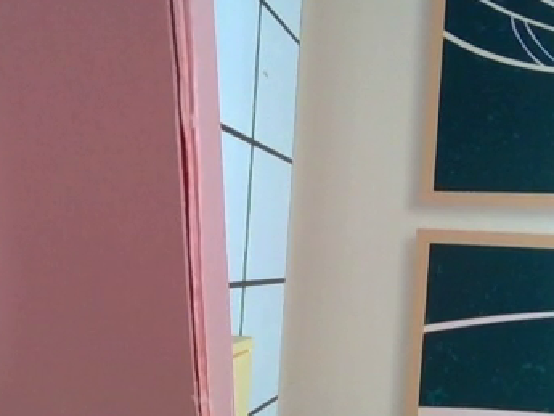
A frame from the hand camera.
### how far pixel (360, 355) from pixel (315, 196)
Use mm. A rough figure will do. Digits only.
145

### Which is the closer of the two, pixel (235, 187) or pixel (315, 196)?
pixel (235, 187)

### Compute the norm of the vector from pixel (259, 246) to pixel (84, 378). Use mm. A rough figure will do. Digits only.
346

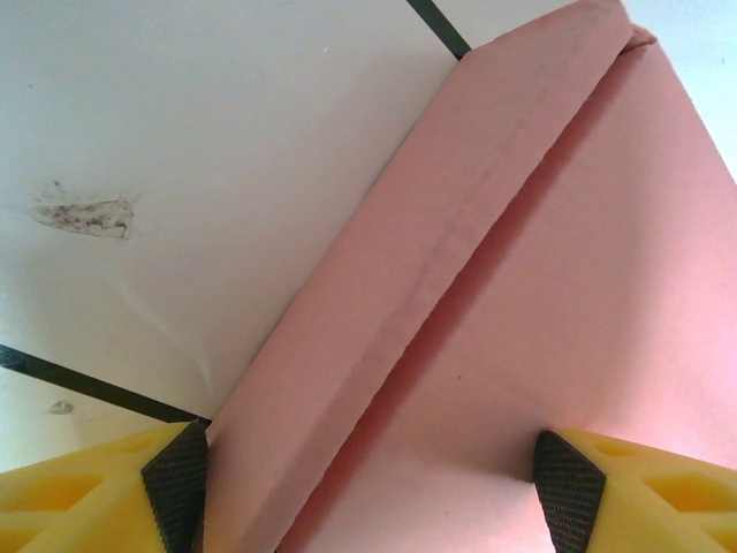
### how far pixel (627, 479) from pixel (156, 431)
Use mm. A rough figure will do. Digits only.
80

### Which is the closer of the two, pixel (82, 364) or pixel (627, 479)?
pixel (627, 479)

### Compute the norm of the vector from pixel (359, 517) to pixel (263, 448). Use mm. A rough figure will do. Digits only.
20

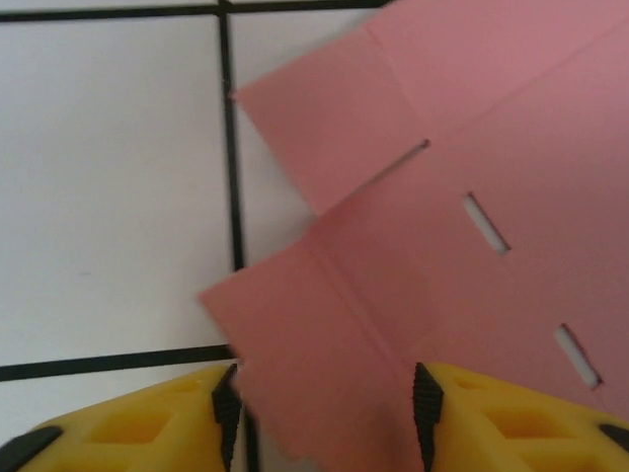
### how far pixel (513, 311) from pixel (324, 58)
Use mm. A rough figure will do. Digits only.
92

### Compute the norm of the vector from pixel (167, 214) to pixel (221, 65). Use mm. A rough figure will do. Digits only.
46

